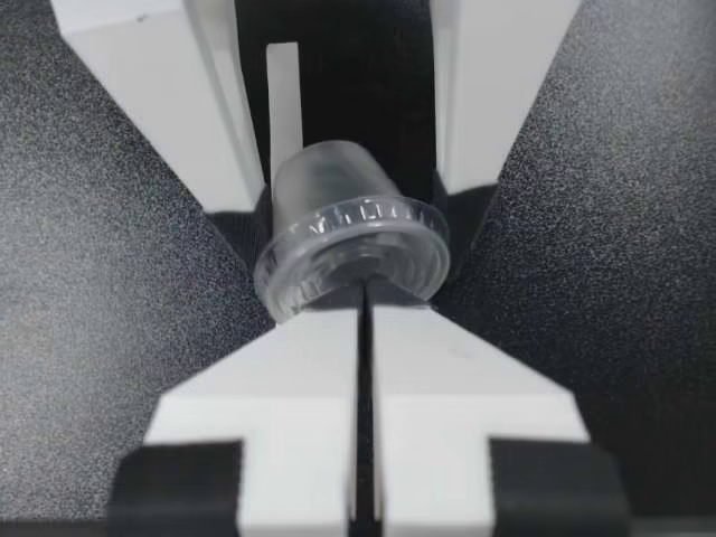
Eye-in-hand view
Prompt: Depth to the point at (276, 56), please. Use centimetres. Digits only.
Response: 20

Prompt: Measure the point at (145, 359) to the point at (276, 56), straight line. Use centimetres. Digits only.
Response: 9

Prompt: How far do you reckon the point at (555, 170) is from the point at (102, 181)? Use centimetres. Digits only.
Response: 12

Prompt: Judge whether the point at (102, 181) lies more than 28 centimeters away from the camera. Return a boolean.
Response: False

